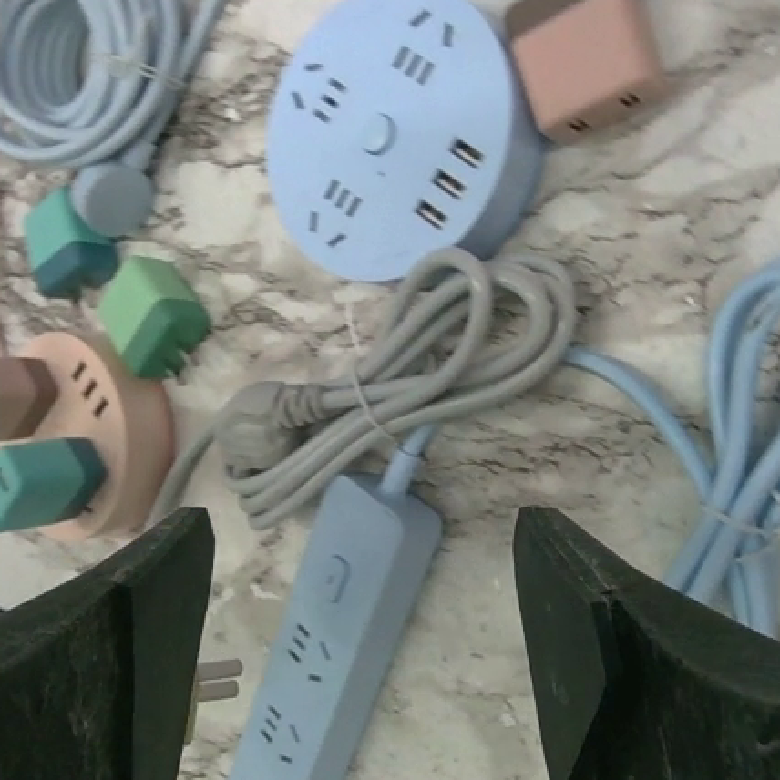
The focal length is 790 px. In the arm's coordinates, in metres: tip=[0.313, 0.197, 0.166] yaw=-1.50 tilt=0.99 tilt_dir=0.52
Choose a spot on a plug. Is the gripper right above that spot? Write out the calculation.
Plug: at (580, 30)
Going straight down, the gripper lands at: (618, 467)
Error right in the picture ≈ -0.002 m
Error up in the picture ≈ 0.140 m
Picture right, in the arm's axes = (cos(yaw), sin(yaw)) = (cos(-1.50), sin(-1.50)) = (0.071, -0.997)
Picture up, in the arm's axes = (-sin(yaw), cos(yaw)) = (0.997, 0.071)
Move = error right × picture right + error up × picture up = -0.002 × (0.071, -0.997) + 0.140 × (0.997, 0.071) = (0.139, 0.012) m
New position = tip + move = (0.313, 0.197) + (0.139, 0.012) = (0.452, 0.209) m
Length of the move = √(0.139² + 0.012²) = 0.140 m
Lined up (within 0.02 m)? 0.140 ≥ 0.02, so no
